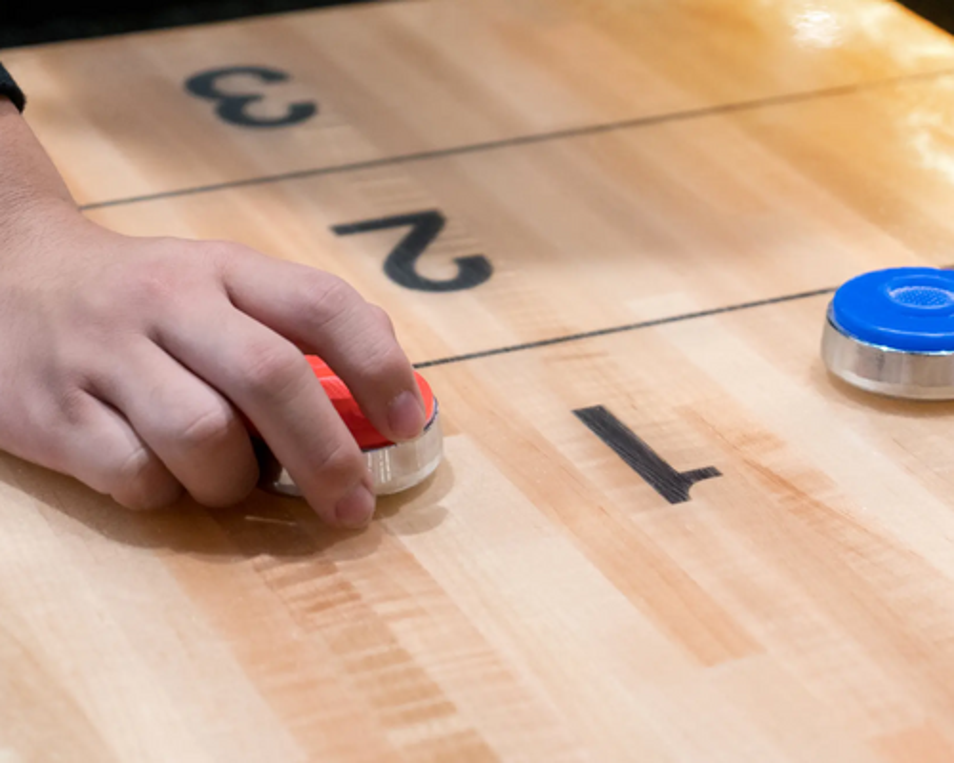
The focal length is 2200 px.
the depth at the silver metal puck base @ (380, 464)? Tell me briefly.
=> Roughly 66.4 centimeters.
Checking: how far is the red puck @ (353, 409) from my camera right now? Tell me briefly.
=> Somewhere near 67.2 centimeters.
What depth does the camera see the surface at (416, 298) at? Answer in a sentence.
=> The camera is 78.5 centimeters from the surface at (416, 298).
